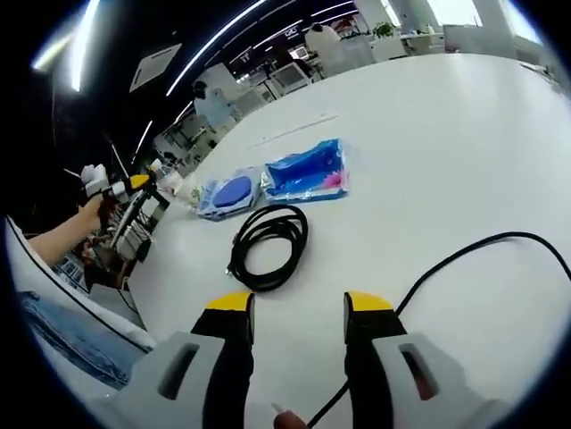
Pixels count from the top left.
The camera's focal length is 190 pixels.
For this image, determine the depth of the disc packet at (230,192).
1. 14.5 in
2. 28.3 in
1. 14.5 in

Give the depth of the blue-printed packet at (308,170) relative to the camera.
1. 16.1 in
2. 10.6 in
2. 10.6 in

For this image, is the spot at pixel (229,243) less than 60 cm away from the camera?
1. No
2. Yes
2. Yes

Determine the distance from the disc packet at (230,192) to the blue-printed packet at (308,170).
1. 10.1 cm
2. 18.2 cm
2. 18.2 cm

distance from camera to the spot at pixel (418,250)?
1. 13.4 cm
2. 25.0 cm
1. 13.4 cm

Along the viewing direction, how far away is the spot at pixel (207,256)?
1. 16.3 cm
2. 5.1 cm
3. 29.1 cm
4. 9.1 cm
3. 29.1 cm

